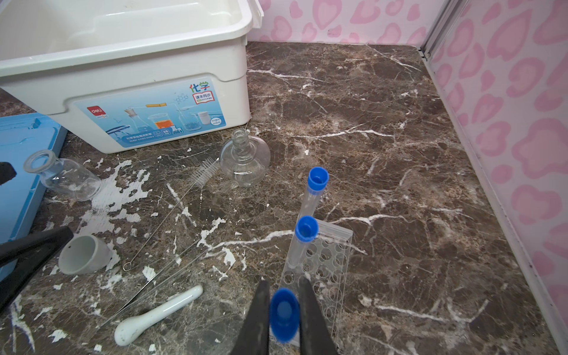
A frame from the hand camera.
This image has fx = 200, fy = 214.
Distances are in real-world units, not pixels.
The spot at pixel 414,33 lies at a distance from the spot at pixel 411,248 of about 56 cm.
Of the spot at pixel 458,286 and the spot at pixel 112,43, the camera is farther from the spot at pixel 112,43.
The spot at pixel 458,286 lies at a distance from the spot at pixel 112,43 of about 69 cm.
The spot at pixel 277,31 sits 55 cm from the camera.
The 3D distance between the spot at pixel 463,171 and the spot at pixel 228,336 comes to 44 cm.
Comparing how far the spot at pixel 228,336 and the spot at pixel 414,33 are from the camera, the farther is the spot at pixel 414,33.
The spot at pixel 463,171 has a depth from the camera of 35 cm.
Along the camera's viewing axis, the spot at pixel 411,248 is 29 cm out.
